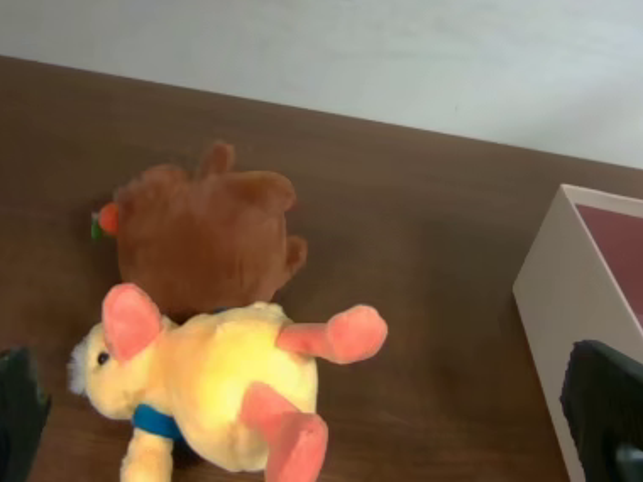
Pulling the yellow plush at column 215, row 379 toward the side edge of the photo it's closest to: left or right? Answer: left
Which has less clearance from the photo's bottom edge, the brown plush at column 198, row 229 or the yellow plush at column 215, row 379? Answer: the yellow plush
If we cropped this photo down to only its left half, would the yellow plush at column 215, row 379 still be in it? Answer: yes
